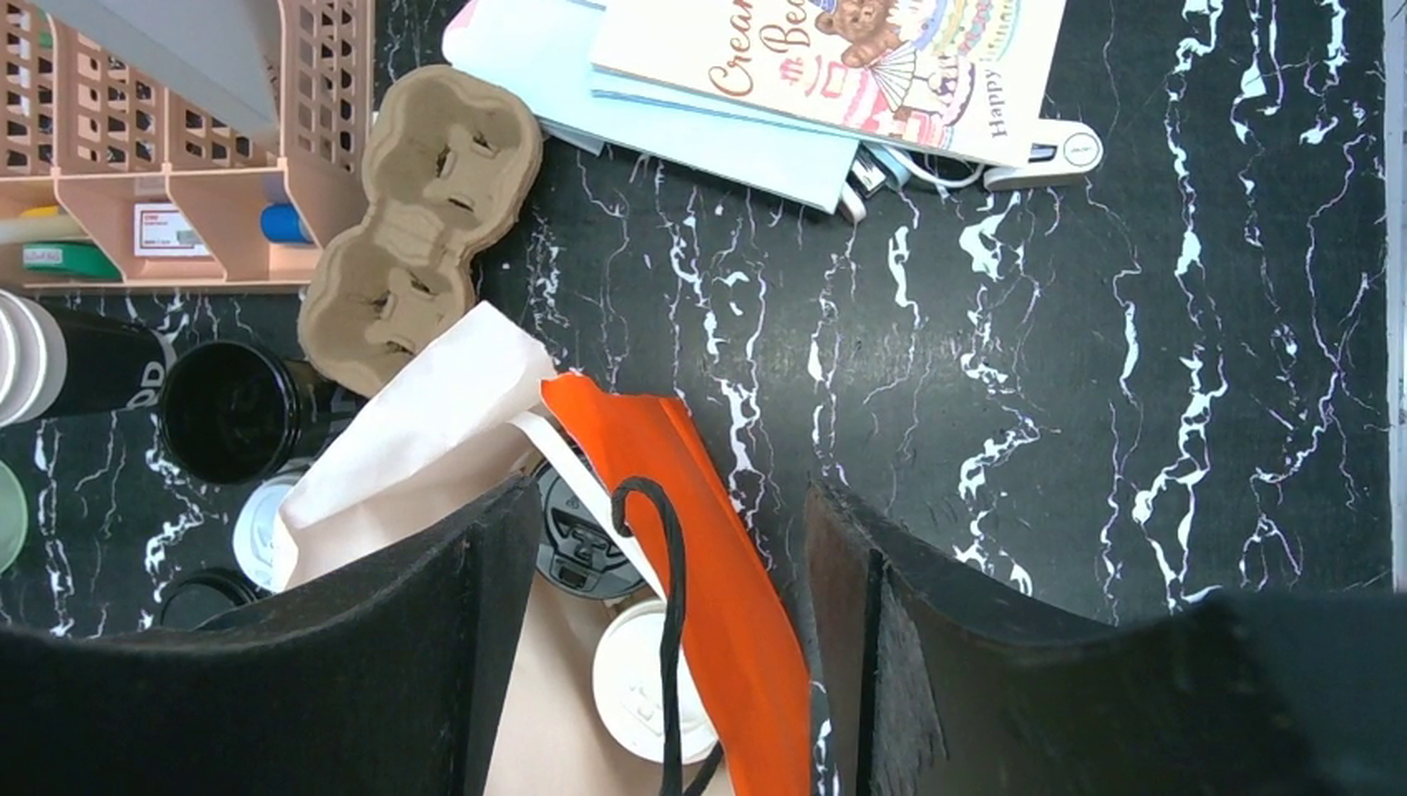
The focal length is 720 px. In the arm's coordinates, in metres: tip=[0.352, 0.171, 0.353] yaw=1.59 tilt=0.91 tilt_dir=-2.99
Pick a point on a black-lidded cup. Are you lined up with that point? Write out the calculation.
Black-lidded cup: at (581, 539)
Spot straight below the gripper: (774, 444)
Gap right in the picture ≈ -0.097 m
Gap up in the picture ≈ -0.048 m
Picture right, in the arm's axes = (cos(yaw), sin(yaw)) = (cos(1.59), sin(1.59)) = (-0.019, 1.000)
Picture up, in the arm's axes = (-sin(yaw), cos(yaw)) = (-1.000, -0.019)
Move = gap right * picture right + gap up * picture up = -0.097 * (-0.019, 1.000) + (-0.048) * (-1.000, -0.019) = (0.050, -0.096) m
Goal = tip + move = (0.352, 0.171) + (0.050, -0.096) = (0.402, 0.075) m
Length of the move = sqrt(0.050^2 + (-0.096)^2) = 0.108 m
Lined up (within 0.02 m)? 0.108 >= 0.02, so no
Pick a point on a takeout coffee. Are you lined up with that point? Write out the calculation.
Takeout coffee: at (628, 684)
Spot straight below the gripper: (774, 444)
Gap right in the picture ≈ -0.073 m
Gap up in the picture ≈ -0.127 m
Picture right, in the arm's axes = (cos(yaw), sin(yaw)) = (cos(1.59), sin(1.59)) = (-0.019, 1.000)
Picture up, in the arm's axes = (-sin(yaw), cos(yaw)) = (-1.000, -0.019)
Move = gap right * picture right + gap up * picture up = -0.073 * (-0.019, 1.000) + (-0.127) * (-1.000, -0.019) = (0.128, -0.071) m
Goal = tip + move = (0.352, 0.171) + (0.128, -0.071) = (0.480, 0.100) m
Length of the move = sqrt(0.128^2 + (-0.071)^2) = 0.146 m
Lined up (within 0.02 m)? 0.146 >= 0.02, so no
